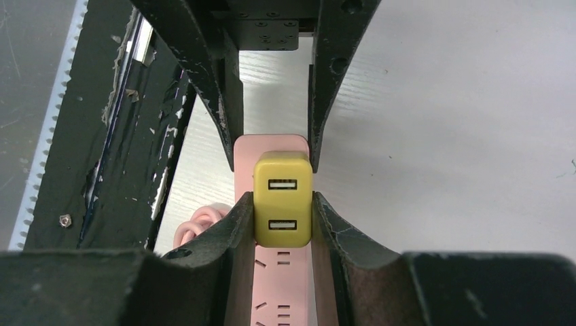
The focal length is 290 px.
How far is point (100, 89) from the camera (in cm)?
25.8
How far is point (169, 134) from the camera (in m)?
0.254
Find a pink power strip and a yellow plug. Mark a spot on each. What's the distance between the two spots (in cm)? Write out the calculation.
Pink power strip: pixel (280, 267), depth: about 16.5 cm
Yellow plug: pixel (282, 169), depth: about 12.6 cm
Gap across the image: about 5.6 cm
Depth gap = 16.5 - 12.6 = 3.9 cm
Distance = sqrt(gap across the image^2 + depth gap^2) = sqrt(5.6^2 + 3.9^2) = 6.8 cm
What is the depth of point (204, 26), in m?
0.122
